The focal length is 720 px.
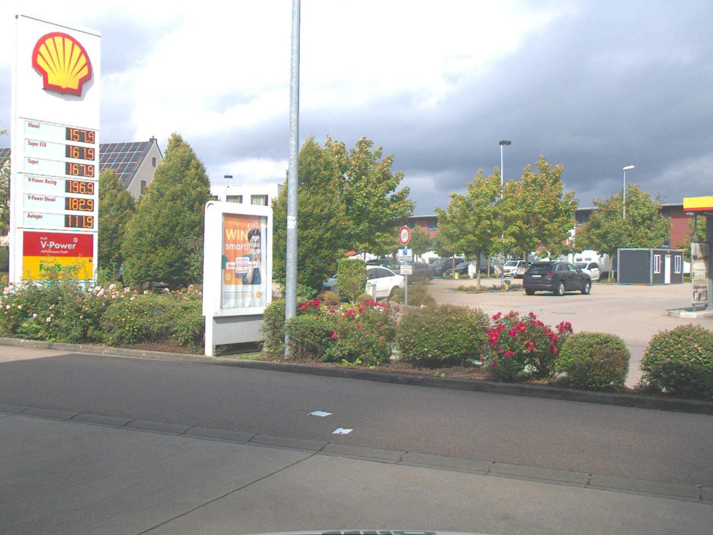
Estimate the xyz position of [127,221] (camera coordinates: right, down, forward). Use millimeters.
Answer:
(-12046, -2295, 37616)

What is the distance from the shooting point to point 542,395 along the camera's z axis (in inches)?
353

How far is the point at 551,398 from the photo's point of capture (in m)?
8.84

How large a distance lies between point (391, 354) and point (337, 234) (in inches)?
645

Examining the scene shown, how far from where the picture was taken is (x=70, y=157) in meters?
17.4

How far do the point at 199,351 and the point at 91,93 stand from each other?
7.94m

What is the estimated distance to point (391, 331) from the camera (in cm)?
1086

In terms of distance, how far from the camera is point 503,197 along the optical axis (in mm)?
40747

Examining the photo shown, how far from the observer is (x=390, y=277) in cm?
3035

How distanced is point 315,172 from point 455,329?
1737 centimetres

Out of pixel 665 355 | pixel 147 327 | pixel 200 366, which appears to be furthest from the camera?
pixel 147 327

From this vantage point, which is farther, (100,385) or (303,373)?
(303,373)

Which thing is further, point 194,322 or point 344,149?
point 344,149

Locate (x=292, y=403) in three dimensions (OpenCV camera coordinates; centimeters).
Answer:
(-74, 151, 836)

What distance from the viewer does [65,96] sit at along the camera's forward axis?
17.2 m

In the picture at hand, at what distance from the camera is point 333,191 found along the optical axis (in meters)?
27.1

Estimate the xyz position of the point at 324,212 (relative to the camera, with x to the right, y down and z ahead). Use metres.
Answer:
(-1.19, -1.92, 26.40)

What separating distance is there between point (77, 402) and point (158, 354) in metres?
3.90

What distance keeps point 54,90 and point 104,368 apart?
8463mm

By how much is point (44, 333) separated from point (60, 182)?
453 cm

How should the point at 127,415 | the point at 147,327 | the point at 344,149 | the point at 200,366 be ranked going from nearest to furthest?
the point at 127,415, the point at 200,366, the point at 147,327, the point at 344,149

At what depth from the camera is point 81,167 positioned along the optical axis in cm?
1753

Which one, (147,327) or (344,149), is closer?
(147,327)
